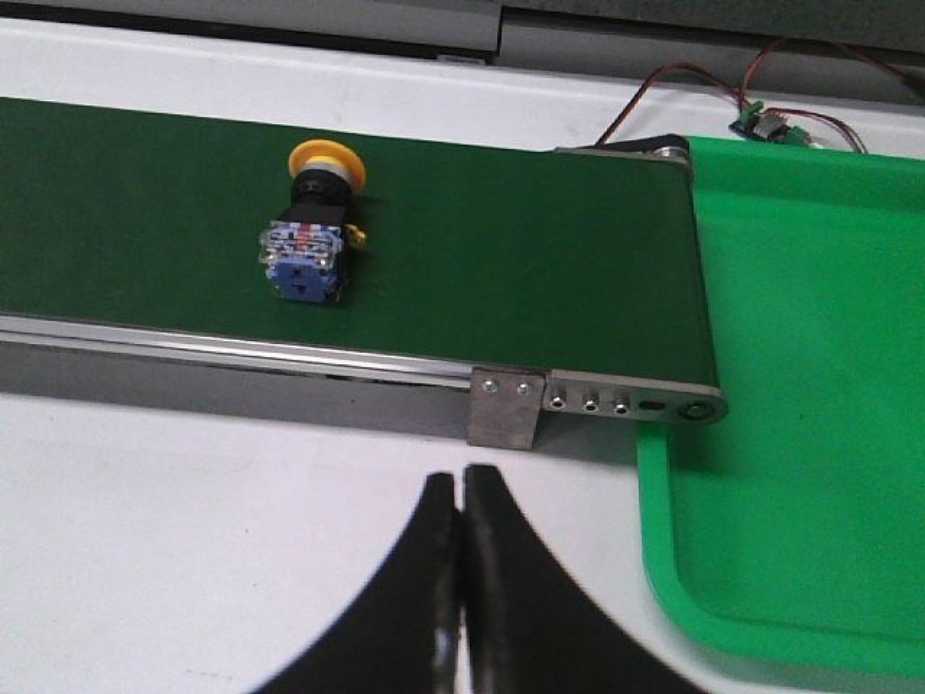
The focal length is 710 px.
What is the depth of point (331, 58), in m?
0.512
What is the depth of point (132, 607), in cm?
31.7
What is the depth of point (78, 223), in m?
0.341
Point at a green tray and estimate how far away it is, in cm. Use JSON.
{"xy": [785, 509], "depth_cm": 33.8}
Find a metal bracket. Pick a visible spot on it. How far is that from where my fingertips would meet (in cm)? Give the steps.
Where the fingertips would meet: at (472, 524), depth ≈ 11.7 cm
Metal bracket: at (506, 396), depth ≈ 32.2 cm
Forward = object depth − fingertip depth = 32.2 − 11.7 = 20.5 cm
Right of the fingertips ≈ 1.7 cm
Down from the fingertips ≈ -0.2 cm
Straight-line distance = √(forward² + right² + down²) = √(20.5² + 1.7² + (-0.2)²) = 20.6 cm
